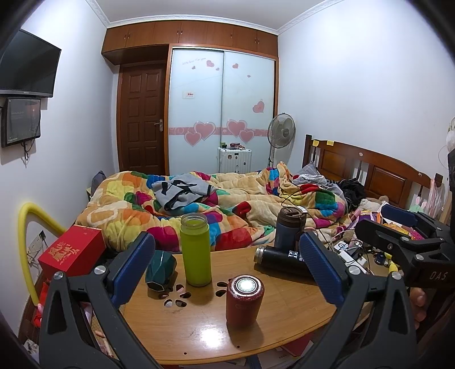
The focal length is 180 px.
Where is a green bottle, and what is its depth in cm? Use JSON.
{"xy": [196, 249], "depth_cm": 33.1}
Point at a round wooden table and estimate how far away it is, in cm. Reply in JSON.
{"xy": [284, 318], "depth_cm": 27.5}
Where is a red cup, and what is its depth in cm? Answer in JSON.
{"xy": [244, 301], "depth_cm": 21.3}
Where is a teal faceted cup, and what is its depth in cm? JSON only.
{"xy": [160, 269], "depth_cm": 34.0}
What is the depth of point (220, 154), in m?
1.958
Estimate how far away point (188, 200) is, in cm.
88.5
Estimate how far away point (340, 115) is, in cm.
125.8
